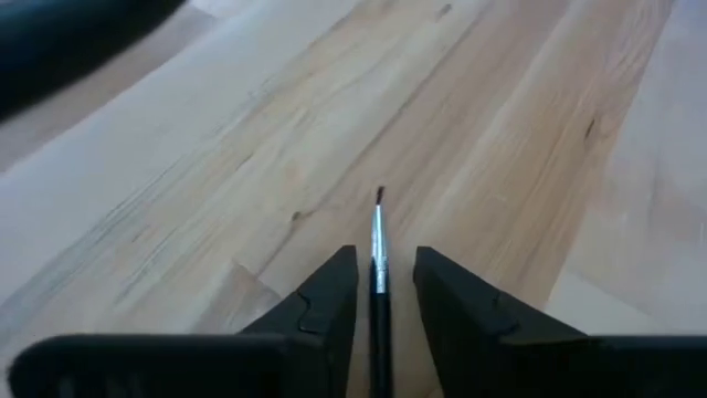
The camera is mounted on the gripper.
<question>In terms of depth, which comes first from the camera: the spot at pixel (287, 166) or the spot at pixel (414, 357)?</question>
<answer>the spot at pixel (414, 357)</answer>
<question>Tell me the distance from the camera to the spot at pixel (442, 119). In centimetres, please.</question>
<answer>14.0 cm</answer>
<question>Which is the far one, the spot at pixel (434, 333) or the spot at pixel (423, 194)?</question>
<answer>the spot at pixel (423, 194)</answer>
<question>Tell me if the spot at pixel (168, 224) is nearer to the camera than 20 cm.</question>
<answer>yes</answer>
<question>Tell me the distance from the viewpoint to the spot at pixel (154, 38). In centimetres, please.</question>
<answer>16.1 cm</answer>
